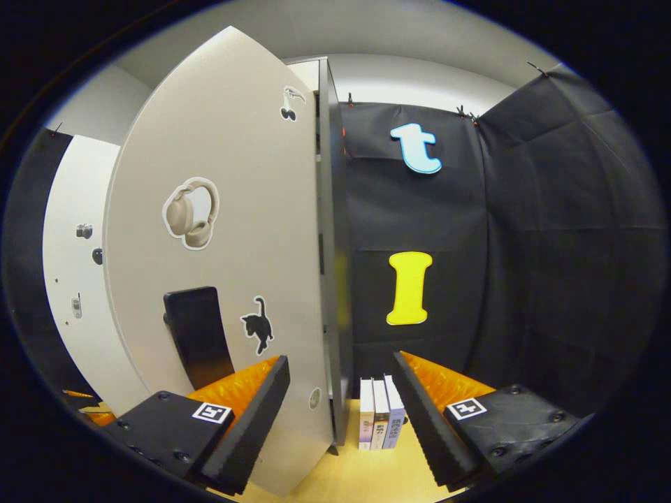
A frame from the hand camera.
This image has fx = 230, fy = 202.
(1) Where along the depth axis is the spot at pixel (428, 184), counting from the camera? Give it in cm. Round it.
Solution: 76 cm
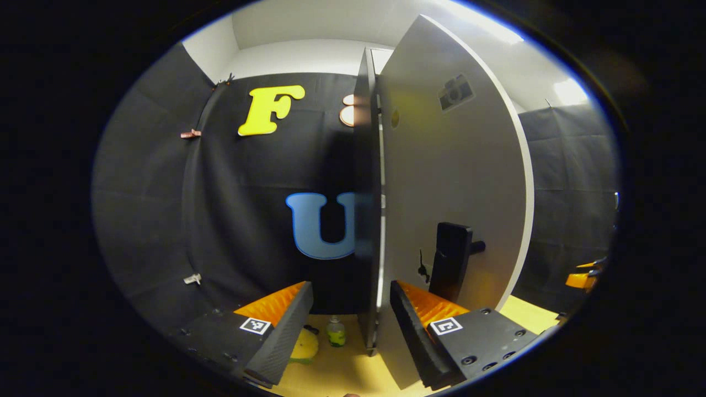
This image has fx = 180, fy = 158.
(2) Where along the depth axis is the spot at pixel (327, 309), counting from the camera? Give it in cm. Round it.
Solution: 65 cm
